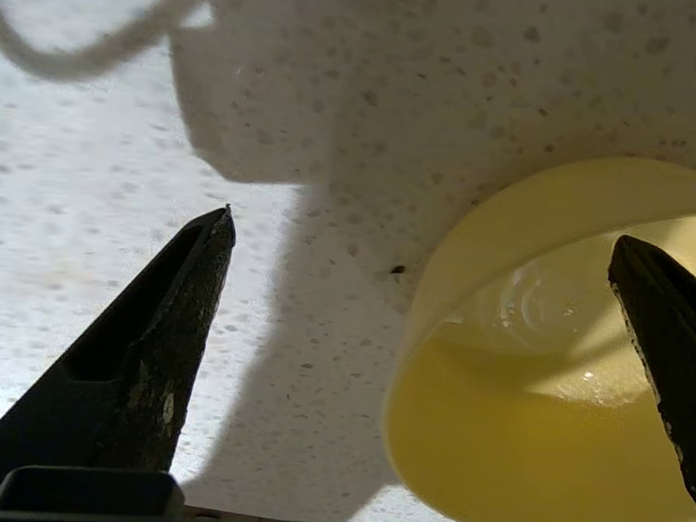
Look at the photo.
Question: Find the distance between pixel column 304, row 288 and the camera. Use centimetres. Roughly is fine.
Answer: That's 19 centimetres.

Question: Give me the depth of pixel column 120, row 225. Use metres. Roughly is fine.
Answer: Looks like 0.17 metres.

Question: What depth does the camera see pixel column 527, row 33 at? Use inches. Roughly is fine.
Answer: 5 inches or so.

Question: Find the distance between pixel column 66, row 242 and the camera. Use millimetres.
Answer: Estimated at 173 millimetres.

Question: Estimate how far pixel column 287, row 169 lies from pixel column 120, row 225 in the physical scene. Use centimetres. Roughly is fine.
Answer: I'd say 6 centimetres.

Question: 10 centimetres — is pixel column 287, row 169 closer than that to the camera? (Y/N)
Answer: N

